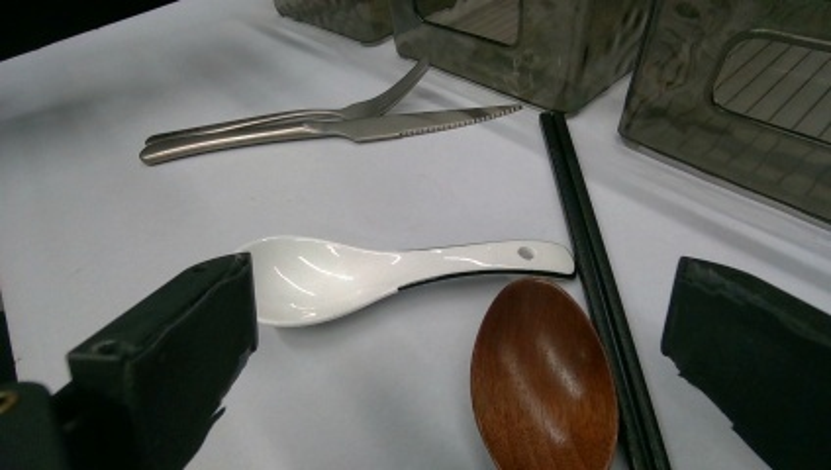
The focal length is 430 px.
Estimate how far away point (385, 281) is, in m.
0.160
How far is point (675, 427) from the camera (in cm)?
12.2
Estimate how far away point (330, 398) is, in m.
0.145
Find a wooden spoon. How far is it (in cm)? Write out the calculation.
Position in the image: (541, 376)
Edges: (471, 374), (610, 374)
Size in pixels = 610 - 471 = 139 px
True size ≈ 4.1 cm
Distance from the camera = focal length × true size / size in pixels = 430 × 4.1 / 139 = 12.7 cm
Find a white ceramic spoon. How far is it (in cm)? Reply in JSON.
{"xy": [322, 279], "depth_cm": 16.5}
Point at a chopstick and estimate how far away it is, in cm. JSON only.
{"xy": [639, 422], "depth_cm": 12.4}
